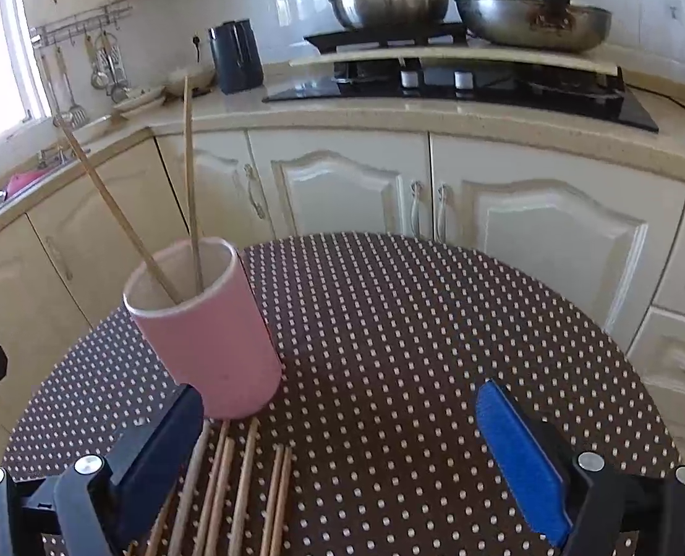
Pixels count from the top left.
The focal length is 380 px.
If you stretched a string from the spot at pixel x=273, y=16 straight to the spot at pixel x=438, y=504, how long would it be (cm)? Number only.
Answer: 150.8
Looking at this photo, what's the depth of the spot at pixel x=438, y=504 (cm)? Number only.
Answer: 19.3
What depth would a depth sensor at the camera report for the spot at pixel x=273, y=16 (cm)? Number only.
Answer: 116.5
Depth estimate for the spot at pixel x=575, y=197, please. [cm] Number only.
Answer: 47.1
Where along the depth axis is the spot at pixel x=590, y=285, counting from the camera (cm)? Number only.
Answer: 53.2
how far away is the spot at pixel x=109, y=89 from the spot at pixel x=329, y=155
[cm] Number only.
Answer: 121.6
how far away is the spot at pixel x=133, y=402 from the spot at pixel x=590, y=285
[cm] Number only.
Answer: 64.6
